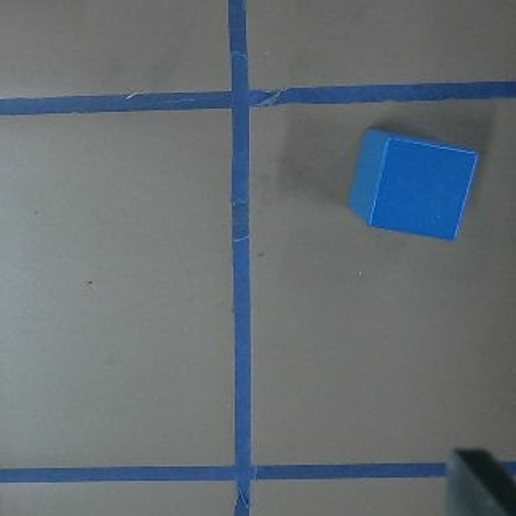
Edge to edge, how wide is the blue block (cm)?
6.1
